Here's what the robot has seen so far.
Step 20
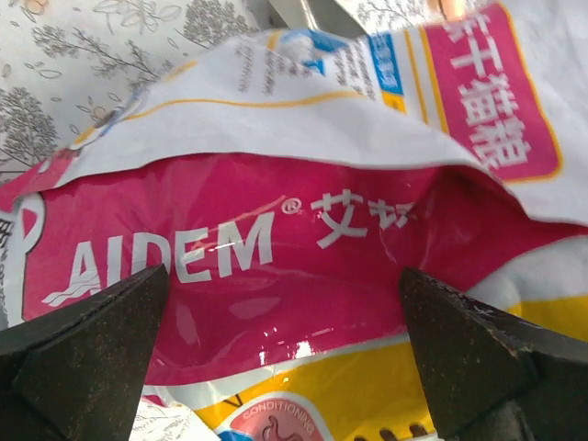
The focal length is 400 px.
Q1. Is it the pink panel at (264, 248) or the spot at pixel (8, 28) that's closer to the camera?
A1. the pink panel at (264, 248)

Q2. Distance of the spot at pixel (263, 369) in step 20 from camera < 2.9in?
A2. no

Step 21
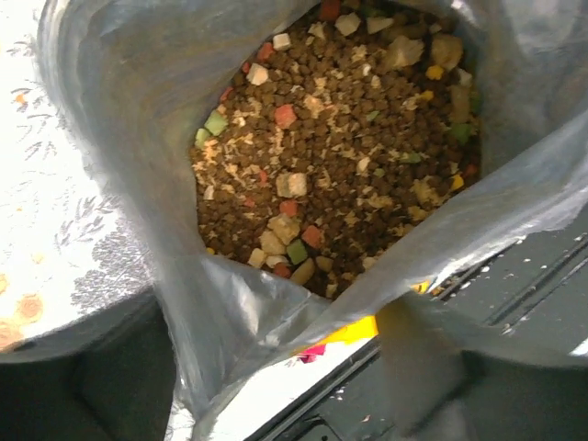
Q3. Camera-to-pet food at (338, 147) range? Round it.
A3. approx. 10in

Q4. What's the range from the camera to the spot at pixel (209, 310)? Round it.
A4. approx. 5in

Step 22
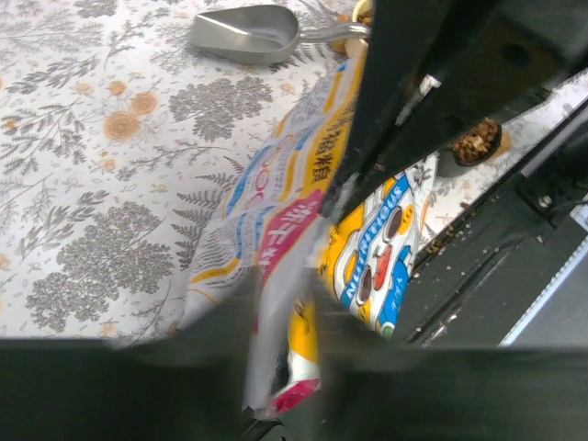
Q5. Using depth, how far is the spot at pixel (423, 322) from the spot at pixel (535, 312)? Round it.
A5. approx. 6in

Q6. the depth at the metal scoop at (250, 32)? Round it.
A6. approx. 21in

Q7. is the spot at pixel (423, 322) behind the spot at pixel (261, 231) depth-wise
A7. yes

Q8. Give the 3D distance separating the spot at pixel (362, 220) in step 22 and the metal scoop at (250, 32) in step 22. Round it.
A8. approx. 16in

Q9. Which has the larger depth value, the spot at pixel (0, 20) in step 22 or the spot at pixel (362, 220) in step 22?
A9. the spot at pixel (0, 20) in step 22

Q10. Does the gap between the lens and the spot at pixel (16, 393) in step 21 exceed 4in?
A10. no

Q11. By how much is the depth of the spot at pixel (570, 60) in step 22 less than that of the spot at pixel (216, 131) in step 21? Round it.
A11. 7in

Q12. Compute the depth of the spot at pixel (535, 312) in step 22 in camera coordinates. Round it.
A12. approx. 18in

